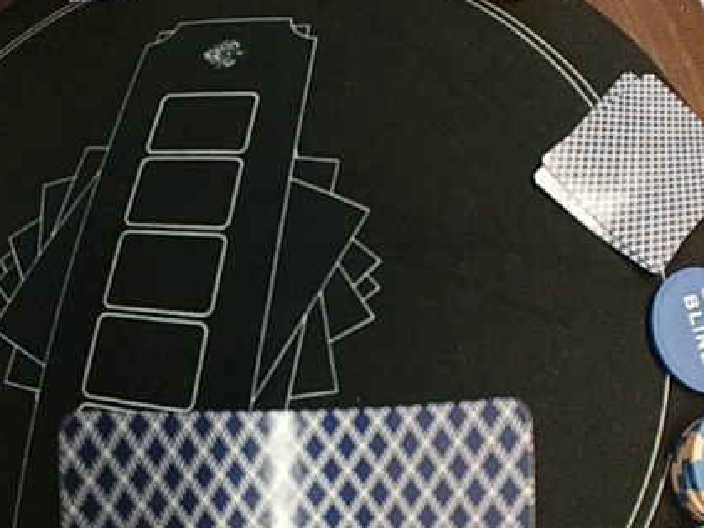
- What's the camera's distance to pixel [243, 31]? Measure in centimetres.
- The depth is 25.7 cm.
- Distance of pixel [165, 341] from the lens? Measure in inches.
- 7.7 in.
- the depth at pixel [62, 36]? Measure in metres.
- 0.271 m or so.
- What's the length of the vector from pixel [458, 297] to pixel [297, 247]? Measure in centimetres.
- About 6.1 cm, straight-line.
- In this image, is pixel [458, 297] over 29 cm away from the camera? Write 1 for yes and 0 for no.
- 0
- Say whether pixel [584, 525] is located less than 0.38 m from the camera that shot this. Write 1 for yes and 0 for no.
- 1
